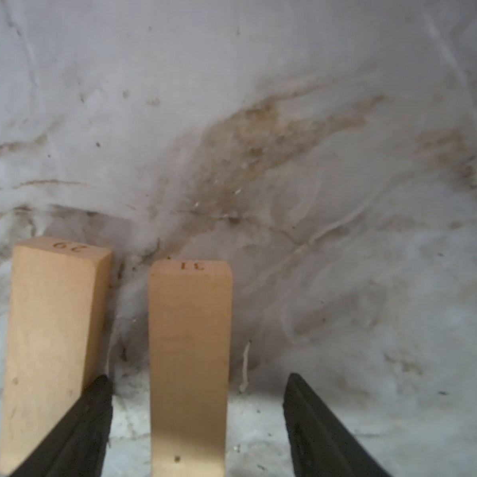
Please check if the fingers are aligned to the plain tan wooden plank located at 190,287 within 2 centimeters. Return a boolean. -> false
